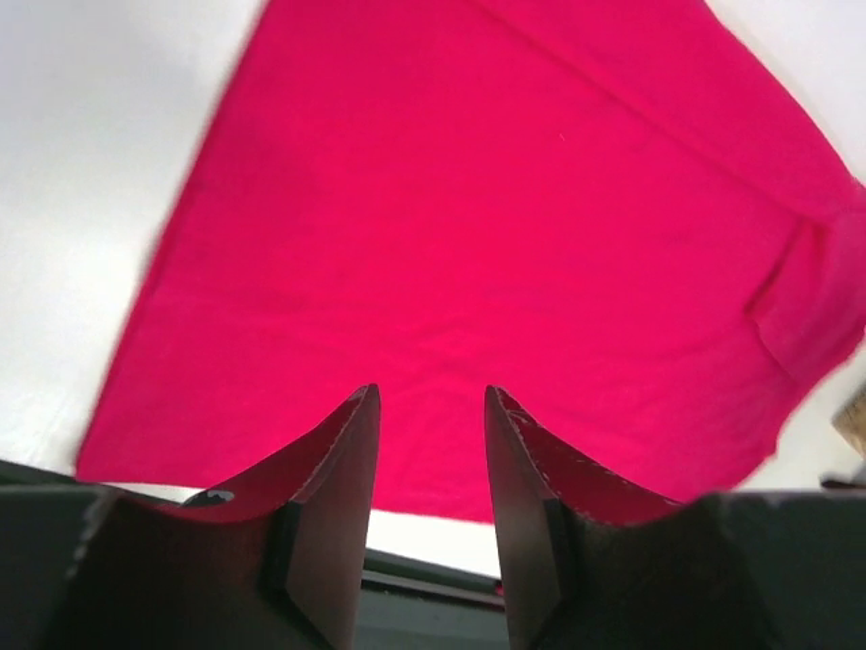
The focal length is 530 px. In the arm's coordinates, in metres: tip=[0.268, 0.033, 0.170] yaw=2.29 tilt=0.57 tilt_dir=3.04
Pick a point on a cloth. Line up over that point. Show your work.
Cloth: pixel (570, 203)
Going straight down, the gripper lands at: (304, 231)
Gap right in the image ≈ 0.168 m
Gap up in the image ≈ -0.004 m
Image right, in the arm's axes = (cos(yaw), sin(yaw)) = (cos(2.29), sin(2.29)) = (-0.659, 0.752)
Image up, in the arm's axes = (-sin(yaw), cos(yaw)) = (-0.752, -0.659)
Move = gap right × image right + gap up × image up = 0.168 × (-0.659, 0.752) + (-0.004) × (-0.752, -0.659) = (-0.108, 0.129) m
Target = tip + move = (0.268, 0.033) + (-0.108, 0.129) = (0.160, 0.162) m
Length of the move = √((-0.108)² + 0.129²) = 0.168 m
Lined up before moving (within 0.02 m)? 0.168 ≥ 0.02, so no
